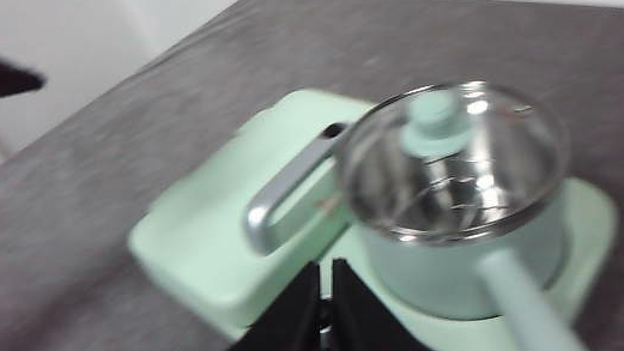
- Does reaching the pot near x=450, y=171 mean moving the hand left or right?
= right
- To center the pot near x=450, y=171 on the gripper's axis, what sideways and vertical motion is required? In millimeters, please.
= right: 95 / down: 89
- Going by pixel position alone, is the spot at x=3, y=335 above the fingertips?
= no
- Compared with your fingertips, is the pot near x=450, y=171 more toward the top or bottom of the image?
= top
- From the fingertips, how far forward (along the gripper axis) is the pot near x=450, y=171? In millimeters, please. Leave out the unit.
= 265
